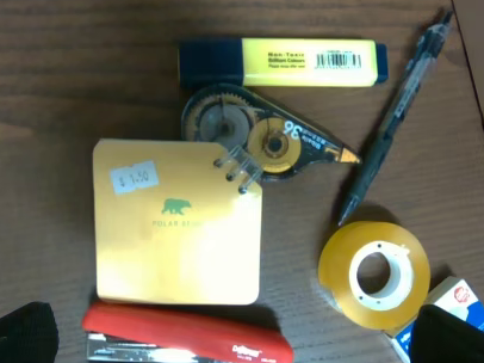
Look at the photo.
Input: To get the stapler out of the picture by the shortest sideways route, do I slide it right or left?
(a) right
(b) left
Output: (b)
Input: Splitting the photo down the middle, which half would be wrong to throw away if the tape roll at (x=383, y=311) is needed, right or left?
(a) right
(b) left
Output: (a)
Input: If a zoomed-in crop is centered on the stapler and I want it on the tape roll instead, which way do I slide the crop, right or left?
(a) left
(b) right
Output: (b)
